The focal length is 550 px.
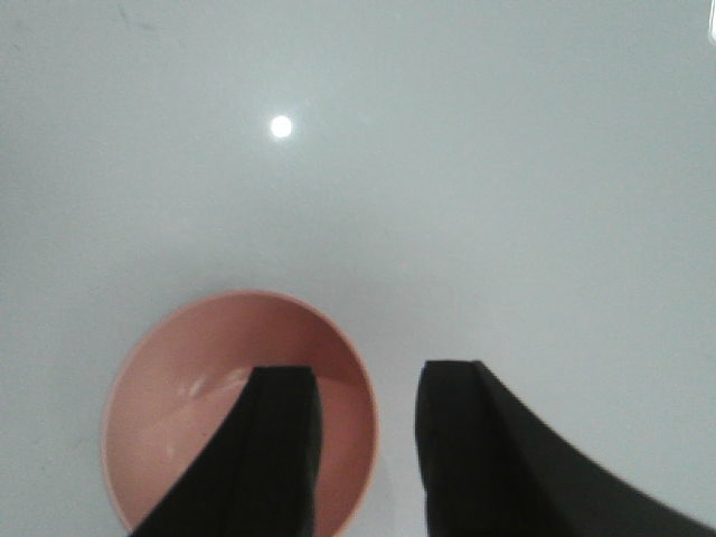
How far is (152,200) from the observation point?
36.2 centimetres

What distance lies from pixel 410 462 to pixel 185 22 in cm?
33.8

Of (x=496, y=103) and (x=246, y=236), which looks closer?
(x=246, y=236)

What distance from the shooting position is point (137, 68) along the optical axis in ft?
1.287

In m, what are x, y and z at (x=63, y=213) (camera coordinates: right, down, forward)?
(-0.189, -0.028, 0.360)

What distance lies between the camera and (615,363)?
0.337m

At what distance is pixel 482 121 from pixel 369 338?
171mm

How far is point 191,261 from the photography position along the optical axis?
34.8cm

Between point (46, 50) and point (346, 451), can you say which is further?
point (46, 50)

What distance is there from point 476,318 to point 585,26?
0.770 ft

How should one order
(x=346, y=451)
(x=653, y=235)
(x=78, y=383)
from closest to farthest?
1. (x=346, y=451)
2. (x=78, y=383)
3. (x=653, y=235)

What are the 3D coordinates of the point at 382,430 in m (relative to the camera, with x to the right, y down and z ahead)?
(0.016, 0.102, 0.323)

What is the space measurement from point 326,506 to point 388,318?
112 millimetres

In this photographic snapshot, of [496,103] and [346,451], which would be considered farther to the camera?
[496,103]

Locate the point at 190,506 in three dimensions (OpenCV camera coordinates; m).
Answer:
(-0.021, 0.032, 0.070)

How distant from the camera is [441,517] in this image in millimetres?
82

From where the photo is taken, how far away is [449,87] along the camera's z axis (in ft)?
1.284

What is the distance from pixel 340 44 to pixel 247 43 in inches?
2.63

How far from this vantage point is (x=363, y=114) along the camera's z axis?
15.14 inches

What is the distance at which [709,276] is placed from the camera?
0.354 m

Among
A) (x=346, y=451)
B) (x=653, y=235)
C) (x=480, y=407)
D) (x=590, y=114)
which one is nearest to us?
(x=480, y=407)

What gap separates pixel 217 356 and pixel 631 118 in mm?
319

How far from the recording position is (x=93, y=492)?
312mm
